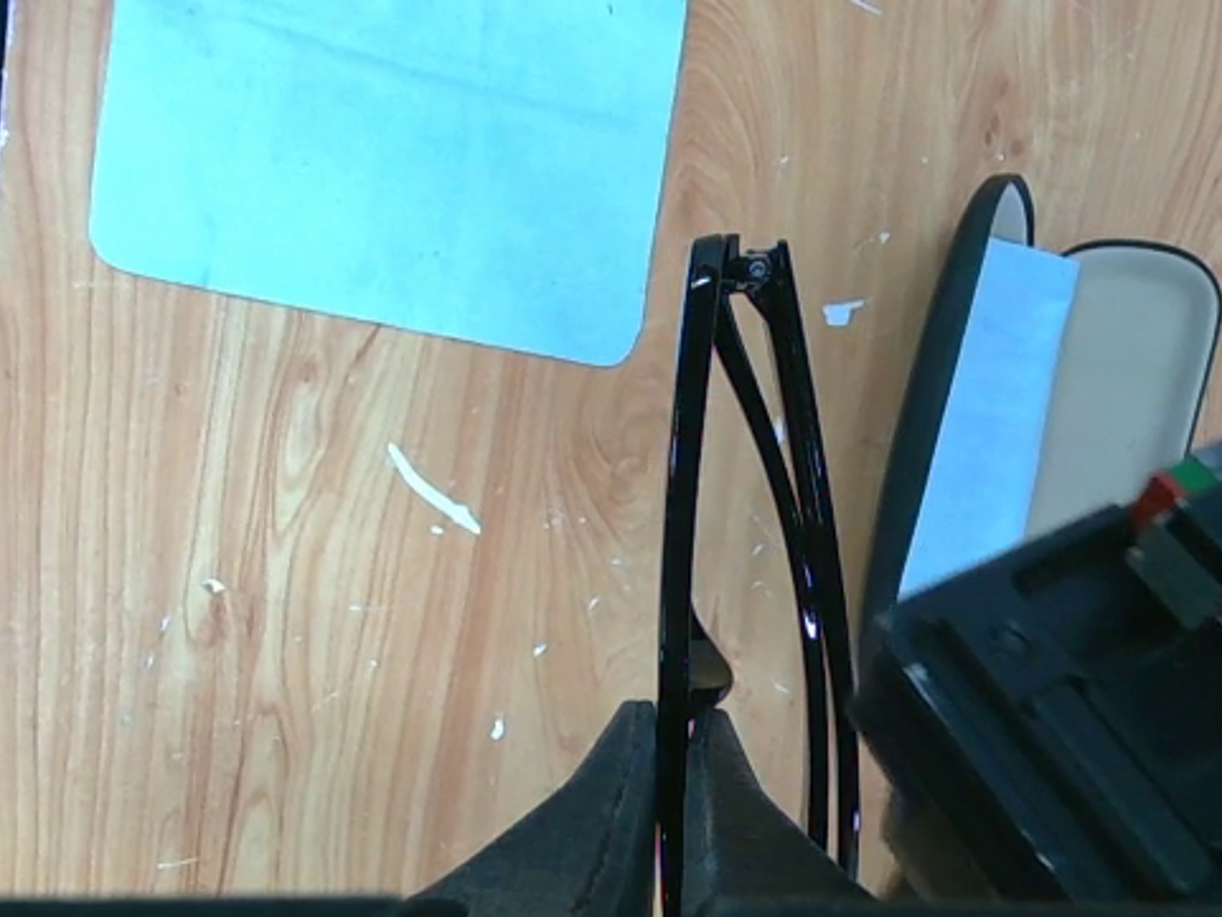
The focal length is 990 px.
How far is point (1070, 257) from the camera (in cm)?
32.0
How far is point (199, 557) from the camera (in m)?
0.260
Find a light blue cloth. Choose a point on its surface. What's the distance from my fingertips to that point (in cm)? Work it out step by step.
Where the fingertips would meet: at (676, 733), depth ≈ 14.9 cm
Light blue cloth: at (440, 166), depth ≈ 26.7 cm
Ahead = object depth - fingertip depth = 26.7 - 14.9 = 11.8 cm
Right of the fingertips ≈ -6.9 cm
Down from the fingertips ≈ -13.8 cm
Total distance = sqrt(ahead^2 + right^2 + down^2) = sqrt(11.8^2 + (-6.9)^2 + (-13.8)^2) = 19.4 cm
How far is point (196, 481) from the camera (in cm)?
25.7
